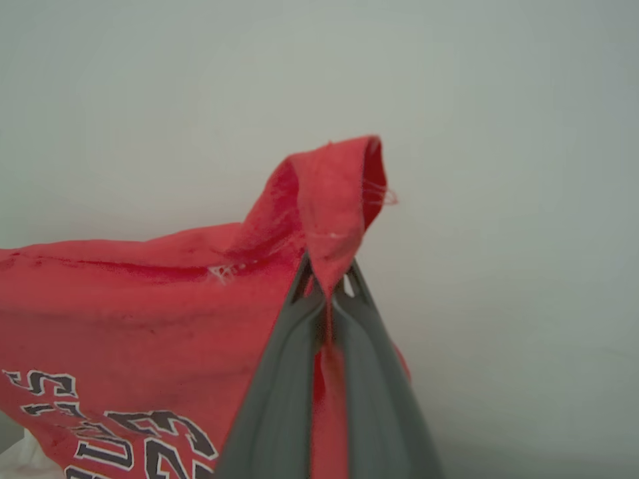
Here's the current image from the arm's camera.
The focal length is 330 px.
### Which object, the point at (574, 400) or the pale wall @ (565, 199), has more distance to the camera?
The point at (574, 400).

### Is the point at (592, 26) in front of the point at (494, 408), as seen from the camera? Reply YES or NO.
YES.

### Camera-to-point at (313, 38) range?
22.2 cm.

